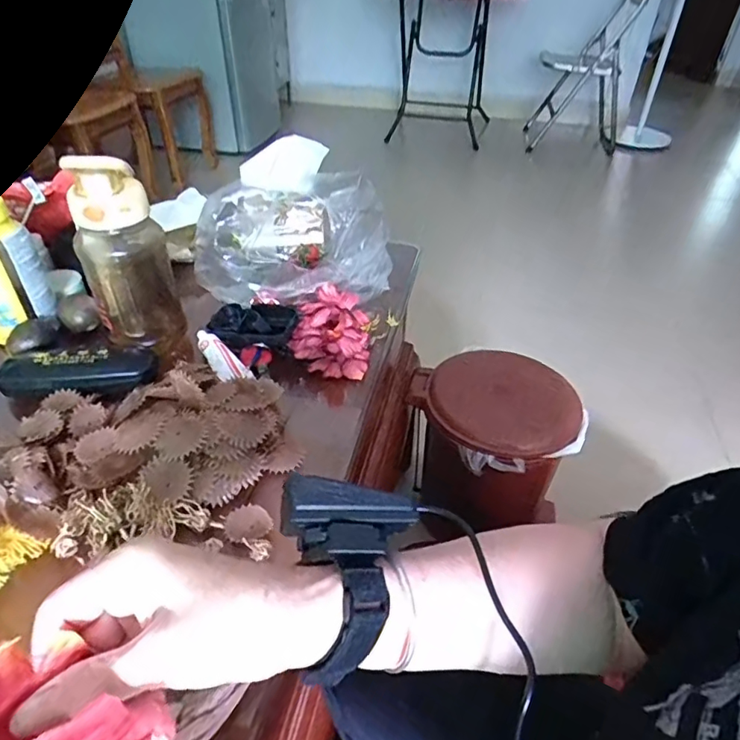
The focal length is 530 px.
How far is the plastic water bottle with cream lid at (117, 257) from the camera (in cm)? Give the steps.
Edges: (112, 156), (162, 355)
True size ≈ 22.7 cm
Size in the image = √((162 - 112)² + (355 - 156)²) = 205 px
Distance = focal length · true size / size in the image = 530 · 22.7 / 205 = 58.7 cm
